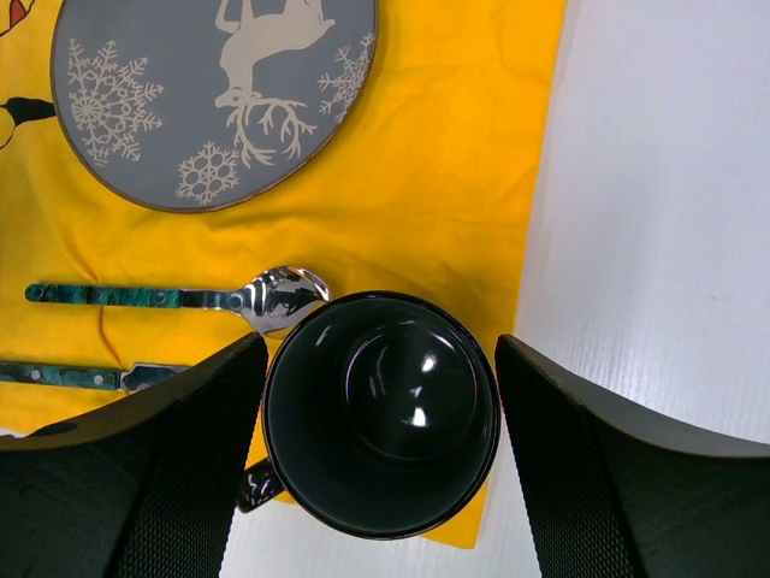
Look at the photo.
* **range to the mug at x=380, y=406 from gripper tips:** 11 cm
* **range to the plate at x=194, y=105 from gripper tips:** 22 cm
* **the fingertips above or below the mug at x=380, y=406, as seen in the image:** above
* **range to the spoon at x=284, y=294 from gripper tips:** 12 cm
